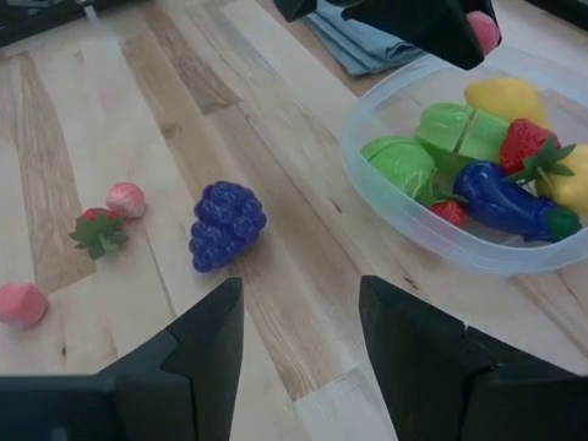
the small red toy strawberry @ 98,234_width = 4 cm.
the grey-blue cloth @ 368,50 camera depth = 38 cm.
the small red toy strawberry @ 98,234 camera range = 29 cm.
